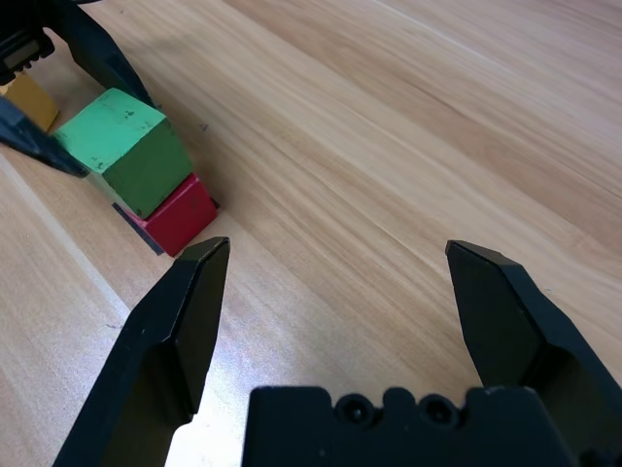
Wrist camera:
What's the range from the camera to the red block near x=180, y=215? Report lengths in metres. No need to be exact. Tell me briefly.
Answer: In camera coordinates, the red block near x=180, y=215 has a depth of 0.21 m.
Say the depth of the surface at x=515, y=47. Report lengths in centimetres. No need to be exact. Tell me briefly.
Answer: Seen from the camera, the surface at x=515, y=47 lies at a depth of 29 cm.
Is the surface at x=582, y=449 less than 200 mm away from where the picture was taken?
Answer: yes
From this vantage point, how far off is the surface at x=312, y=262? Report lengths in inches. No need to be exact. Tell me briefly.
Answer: From the lens, the surface at x=312, y=262 is about 9 in away.
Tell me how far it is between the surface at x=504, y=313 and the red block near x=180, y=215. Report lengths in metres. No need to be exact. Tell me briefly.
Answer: distance from the surface at x=504, y=313 to the red block near x=180, y=215 is roughly 0.17 m
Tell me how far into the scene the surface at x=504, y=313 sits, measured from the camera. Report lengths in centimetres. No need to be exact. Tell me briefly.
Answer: The distance from the camera to the surface at x=504, y=313 is 9 cm.
